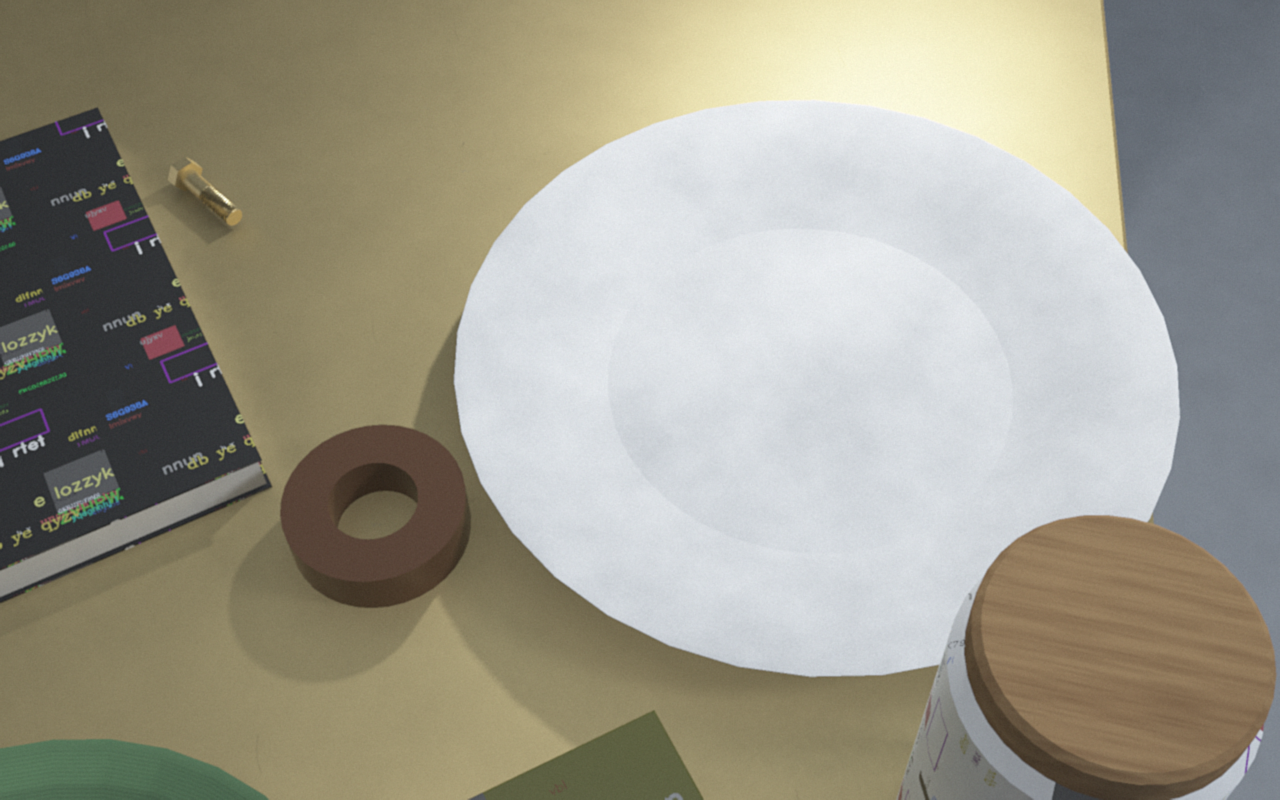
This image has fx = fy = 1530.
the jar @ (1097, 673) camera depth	14 inches.
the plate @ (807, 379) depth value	23 inches.
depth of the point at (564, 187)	25 inches.
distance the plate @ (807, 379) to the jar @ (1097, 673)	10 inches.
